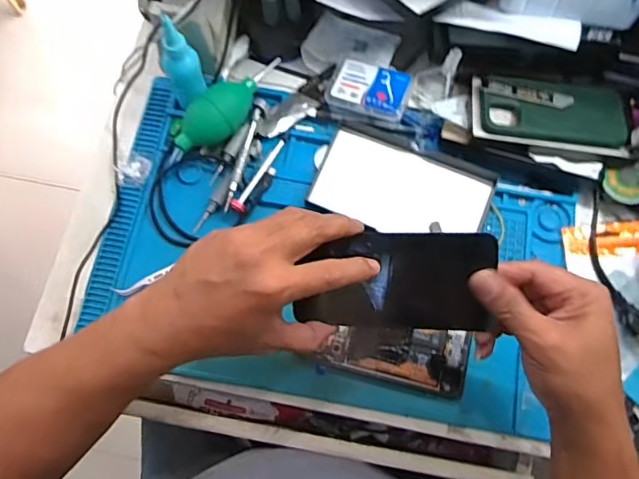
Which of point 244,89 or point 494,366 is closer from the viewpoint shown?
point 494,366

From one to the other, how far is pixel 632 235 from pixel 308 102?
0.365m

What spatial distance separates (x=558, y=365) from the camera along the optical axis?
1.111 feet

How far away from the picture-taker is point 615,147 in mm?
525

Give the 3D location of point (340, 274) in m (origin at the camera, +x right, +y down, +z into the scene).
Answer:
(0.015, 0.025, 0.358)

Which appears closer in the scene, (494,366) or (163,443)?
(494,366)

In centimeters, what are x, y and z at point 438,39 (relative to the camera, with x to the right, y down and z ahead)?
(12.8, -21.5, 55.5)

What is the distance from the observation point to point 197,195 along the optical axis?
1.762 ft

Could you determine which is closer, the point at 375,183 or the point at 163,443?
the point at 375,183

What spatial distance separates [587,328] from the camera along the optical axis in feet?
1.151

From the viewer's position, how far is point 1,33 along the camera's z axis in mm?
1624

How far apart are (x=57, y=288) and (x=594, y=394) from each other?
18.94 inches

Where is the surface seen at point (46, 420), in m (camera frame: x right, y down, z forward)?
(-0.199, 0.132, 0.366)

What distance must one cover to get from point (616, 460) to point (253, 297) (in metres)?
0.275

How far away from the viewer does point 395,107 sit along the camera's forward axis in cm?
52.4

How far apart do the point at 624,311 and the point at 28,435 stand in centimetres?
52.5

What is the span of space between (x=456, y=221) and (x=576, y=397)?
0.737 feet

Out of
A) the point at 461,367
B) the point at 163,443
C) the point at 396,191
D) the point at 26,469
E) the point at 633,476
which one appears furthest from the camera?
the point at 163,443

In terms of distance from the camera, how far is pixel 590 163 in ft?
1.701

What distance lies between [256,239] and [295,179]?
20.3 cm

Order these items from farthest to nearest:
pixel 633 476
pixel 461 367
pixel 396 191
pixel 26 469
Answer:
1. pixel 396 191
2. pixel 461 367
3. pixel 26 469
4. pixel 633 476

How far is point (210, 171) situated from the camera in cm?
54.7

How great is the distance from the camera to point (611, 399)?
33.8 cm
